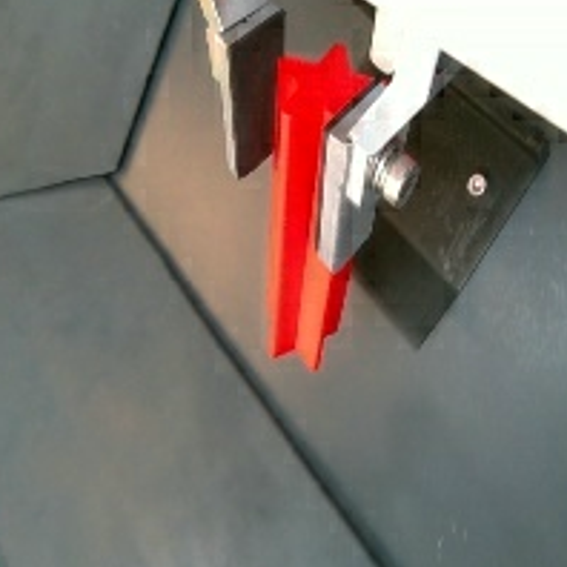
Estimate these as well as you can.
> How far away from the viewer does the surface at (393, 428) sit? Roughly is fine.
Around 313 millimeters.
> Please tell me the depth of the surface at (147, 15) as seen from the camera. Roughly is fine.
Around 376 millimeters.
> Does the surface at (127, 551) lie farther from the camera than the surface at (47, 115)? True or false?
False.
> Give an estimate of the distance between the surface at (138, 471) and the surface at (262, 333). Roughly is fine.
Around 123 millimeters.
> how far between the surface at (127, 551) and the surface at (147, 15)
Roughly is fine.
Around 321 millimeters.
